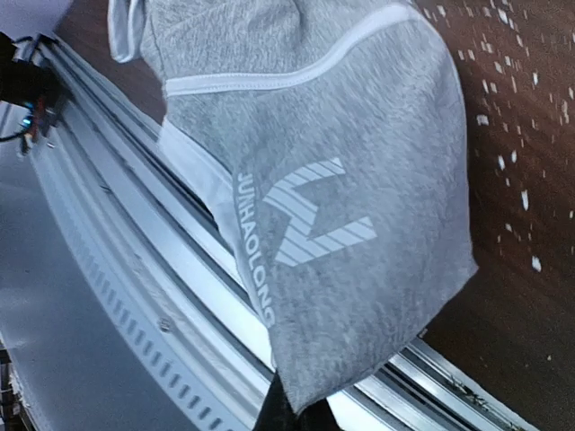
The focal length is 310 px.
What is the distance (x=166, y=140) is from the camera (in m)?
0.154

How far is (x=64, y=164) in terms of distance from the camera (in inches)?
10.57

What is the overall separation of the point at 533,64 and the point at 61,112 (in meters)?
0.460

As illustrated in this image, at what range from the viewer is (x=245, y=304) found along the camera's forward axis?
17.5 cm

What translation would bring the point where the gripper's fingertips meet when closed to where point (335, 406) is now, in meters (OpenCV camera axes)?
(0.023, 0.056, 0.058)

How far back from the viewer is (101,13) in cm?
28.9

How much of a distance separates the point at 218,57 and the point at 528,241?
0.186 meters

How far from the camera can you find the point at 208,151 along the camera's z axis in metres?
0.142

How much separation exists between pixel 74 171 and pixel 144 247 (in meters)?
0.141

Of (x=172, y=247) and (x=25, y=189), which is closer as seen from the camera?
(x=172, y=247)

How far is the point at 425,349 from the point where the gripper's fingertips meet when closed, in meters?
0.083

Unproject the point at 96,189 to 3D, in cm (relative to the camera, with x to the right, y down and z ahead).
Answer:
(-17.8, -2.2, 23.9)

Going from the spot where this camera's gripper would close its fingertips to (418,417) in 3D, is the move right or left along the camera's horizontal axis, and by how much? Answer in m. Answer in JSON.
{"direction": "right", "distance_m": 0.068}

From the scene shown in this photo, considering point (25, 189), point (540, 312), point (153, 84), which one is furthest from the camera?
point (25, 189)

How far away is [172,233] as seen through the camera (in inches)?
7.89

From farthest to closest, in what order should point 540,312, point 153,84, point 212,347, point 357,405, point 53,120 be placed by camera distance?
point 53,120 → point 153,84 → point 212,347 → point 357,405 → point 540,312

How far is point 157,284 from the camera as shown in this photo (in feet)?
0.658

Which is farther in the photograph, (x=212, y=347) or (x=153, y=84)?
(x=153, y=84)

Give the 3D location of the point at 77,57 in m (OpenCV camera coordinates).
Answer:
(-0.282, -0.205, 0.297)

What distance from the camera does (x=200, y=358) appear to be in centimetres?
18.1

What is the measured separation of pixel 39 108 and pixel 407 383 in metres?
0.480

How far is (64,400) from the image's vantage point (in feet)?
0.849

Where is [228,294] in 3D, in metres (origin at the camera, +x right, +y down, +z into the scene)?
(-0.039, 0.049, 0.180)

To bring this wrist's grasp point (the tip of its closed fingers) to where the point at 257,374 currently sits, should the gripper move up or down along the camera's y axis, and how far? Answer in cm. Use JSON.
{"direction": "down", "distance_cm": 4.4}

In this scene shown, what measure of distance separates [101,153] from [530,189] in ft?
1.070

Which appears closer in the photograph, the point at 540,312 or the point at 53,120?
the point at 540,312

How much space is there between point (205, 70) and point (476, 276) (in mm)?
175
